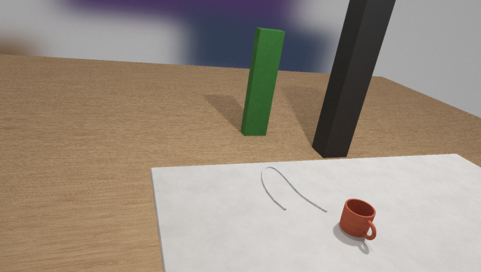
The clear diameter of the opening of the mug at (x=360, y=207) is 6.4 cm.
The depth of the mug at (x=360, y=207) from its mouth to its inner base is 6.1 cm.
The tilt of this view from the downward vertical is 65°.
